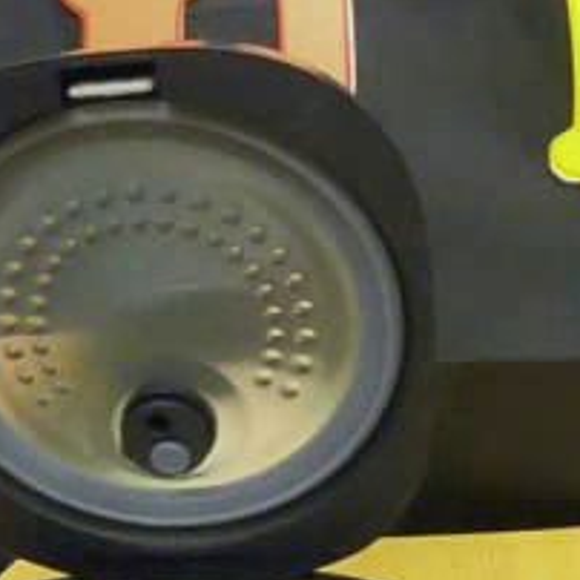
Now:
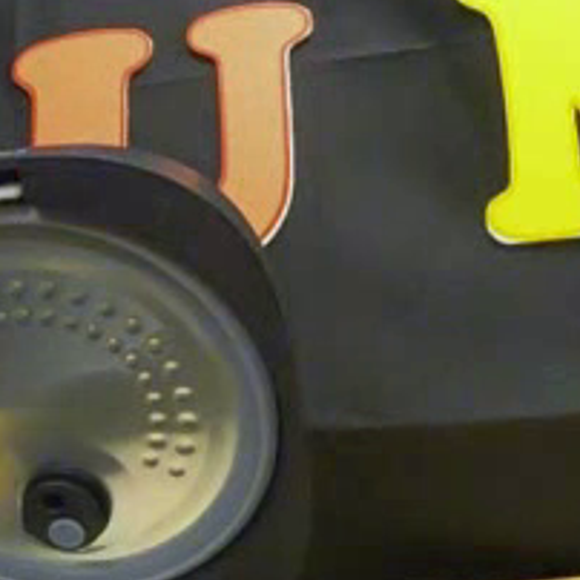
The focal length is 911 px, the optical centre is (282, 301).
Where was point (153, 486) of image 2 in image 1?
[265, 407]
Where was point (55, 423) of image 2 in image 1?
[164, 338]
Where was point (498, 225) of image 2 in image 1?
[561, 163]
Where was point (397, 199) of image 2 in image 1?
[459, 133]
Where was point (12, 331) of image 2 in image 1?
[125, 237]
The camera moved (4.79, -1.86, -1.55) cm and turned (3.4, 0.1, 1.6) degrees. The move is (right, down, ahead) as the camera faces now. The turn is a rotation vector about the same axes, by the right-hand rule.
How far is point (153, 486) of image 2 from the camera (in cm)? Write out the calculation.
Same point in image 1: (265, 407)
Lens distortion: too large to triangulate
Depth by eye: about 37.6 cm
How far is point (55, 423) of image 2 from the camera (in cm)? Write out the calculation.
Same point in image 1: (164, 338)
Lens distortion: too large to triangulate
Depth by eye: about 37.1 cm
